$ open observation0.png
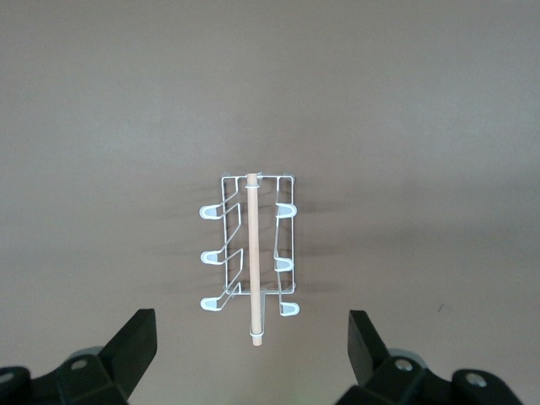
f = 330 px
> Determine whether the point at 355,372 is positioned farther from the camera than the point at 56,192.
no
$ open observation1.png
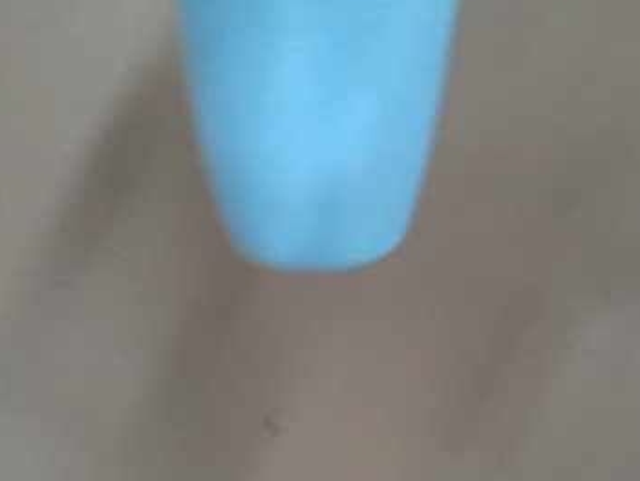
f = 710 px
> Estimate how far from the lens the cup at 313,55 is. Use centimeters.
24.6
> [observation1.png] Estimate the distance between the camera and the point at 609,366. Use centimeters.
67.7
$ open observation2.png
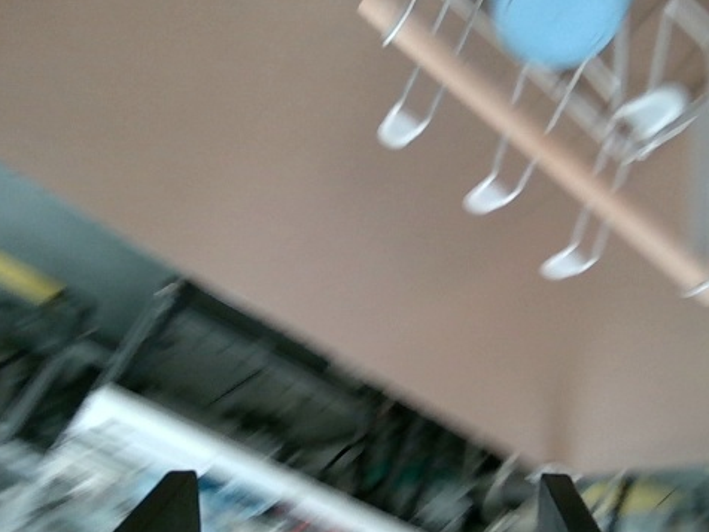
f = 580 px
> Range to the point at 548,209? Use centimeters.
53.9
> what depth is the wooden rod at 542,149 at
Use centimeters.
27.3
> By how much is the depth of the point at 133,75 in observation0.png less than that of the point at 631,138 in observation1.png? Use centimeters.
10.9
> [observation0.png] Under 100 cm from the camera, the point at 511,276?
yes
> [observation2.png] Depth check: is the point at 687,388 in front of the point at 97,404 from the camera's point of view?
yes
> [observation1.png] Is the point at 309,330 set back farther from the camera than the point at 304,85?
yes
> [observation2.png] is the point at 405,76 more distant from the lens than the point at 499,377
no
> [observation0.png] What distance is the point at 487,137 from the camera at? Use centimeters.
59.8
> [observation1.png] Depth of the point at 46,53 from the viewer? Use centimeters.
57.4
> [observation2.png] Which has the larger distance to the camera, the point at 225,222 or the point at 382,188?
point at 225,222
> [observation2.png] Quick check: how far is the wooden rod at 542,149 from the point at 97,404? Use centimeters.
179.5
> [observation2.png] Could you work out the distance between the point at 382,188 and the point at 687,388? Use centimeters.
46.4
